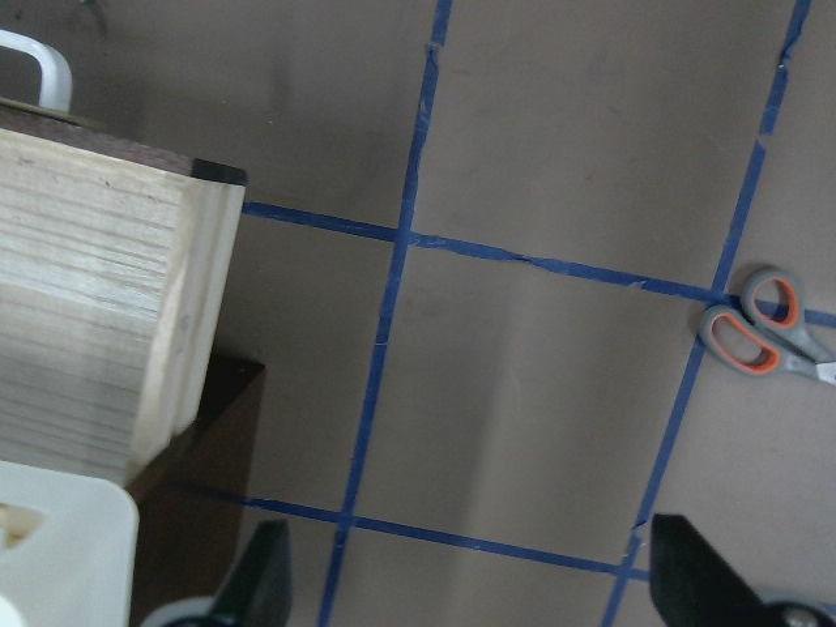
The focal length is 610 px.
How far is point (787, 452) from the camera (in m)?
0.48
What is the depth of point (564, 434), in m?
0.48
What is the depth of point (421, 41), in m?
0.42
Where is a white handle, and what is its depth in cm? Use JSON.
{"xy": [56, 77], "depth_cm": 28.9}
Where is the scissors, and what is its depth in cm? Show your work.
Position in the image: (785, 340)
Edge pixels: (724, 362), (805, 323)
Size in pixels = √((805 - 724)² + (362 - 323)²) = 90 px
Actual size ≈ 6.4 cm
Distance from the camera = focal length × actual size / size in pixels = 610 × 6.4 / 90 = 43.4 cm
